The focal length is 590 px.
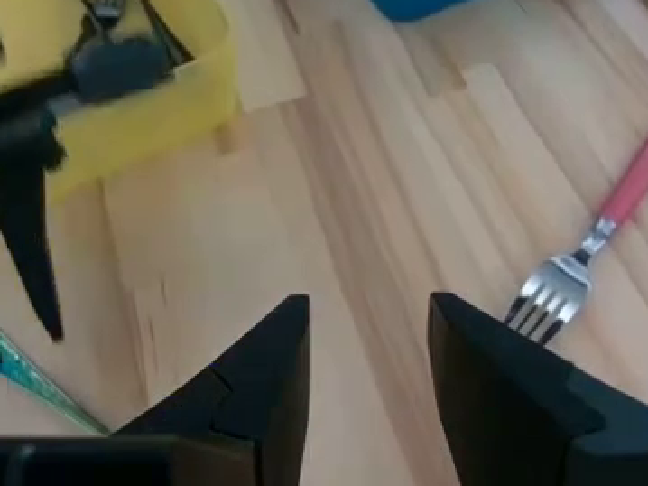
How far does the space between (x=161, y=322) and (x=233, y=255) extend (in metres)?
0.052

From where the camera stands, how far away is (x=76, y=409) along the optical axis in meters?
0.291

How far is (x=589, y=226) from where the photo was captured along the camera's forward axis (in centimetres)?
31.9

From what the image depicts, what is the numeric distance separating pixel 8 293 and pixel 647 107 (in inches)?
15.17

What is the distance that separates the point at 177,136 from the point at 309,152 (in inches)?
3.16

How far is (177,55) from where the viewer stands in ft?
1.242

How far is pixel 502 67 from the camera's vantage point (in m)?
0.366

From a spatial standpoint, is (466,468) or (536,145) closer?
(466,468)

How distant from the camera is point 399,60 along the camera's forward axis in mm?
373

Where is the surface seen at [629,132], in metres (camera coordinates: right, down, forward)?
(0.181, -0.065, 0.343)

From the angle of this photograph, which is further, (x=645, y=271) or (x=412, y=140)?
(x=412, y=140)

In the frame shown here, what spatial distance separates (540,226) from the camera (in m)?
0.321

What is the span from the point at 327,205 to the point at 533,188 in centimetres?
11.7

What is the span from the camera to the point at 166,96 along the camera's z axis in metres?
0.314

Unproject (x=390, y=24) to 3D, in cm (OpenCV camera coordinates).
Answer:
(4.5, -14.7, 38.5)

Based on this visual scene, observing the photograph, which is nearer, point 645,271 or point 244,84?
point 645,271

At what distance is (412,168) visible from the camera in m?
0.339

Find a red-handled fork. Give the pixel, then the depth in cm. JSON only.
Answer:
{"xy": [596, 248], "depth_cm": 30.2}
